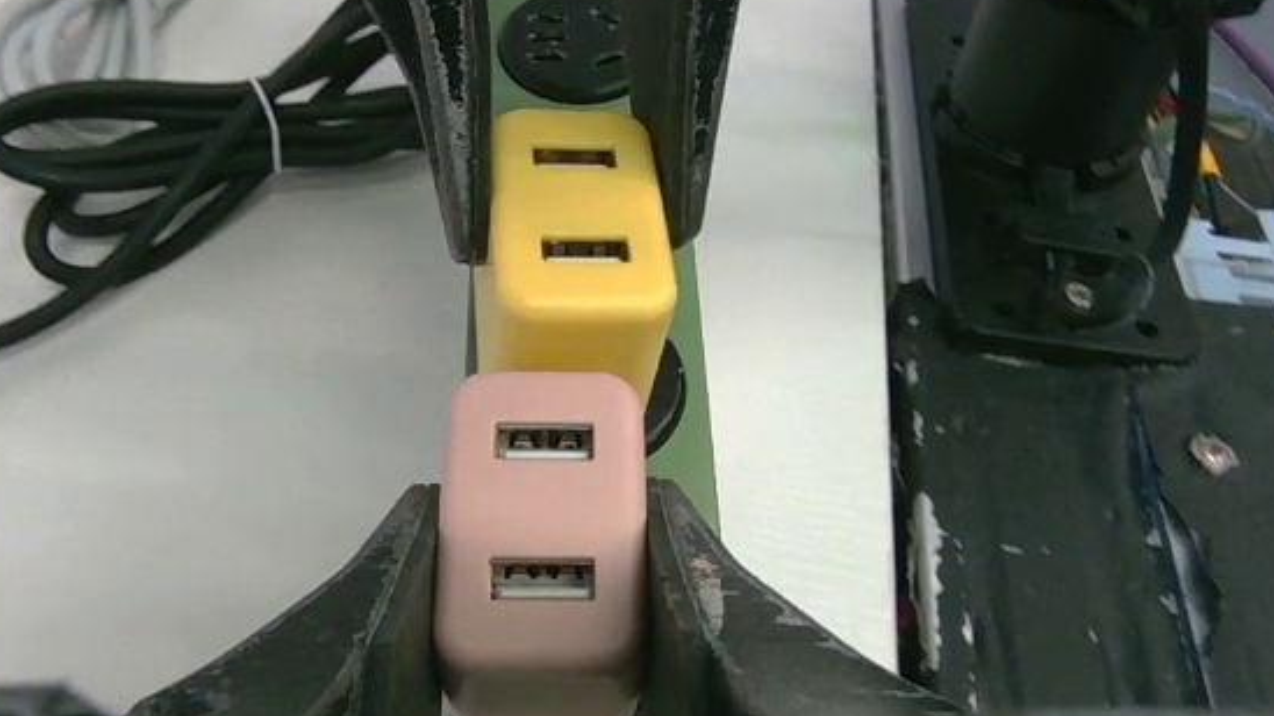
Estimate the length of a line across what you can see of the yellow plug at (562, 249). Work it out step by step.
Real size ≈ 2.6 cm
Endpoints: (489, 240), (674, 263)
Size in the image = √((674 − 489)² + (263 − 240)²) = 186 px
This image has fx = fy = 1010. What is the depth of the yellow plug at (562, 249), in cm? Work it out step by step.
Distance = focal length × real size / size in the image = 1010 × 2.6 / 186 = 14.1 cm
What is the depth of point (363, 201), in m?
0.322
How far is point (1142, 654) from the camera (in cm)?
23.0
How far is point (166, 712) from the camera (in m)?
0.069
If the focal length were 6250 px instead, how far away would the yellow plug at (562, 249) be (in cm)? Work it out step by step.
Distance = focal length × real size / size in the image = 6250 × 2.6 / 186 = 87.4 cm
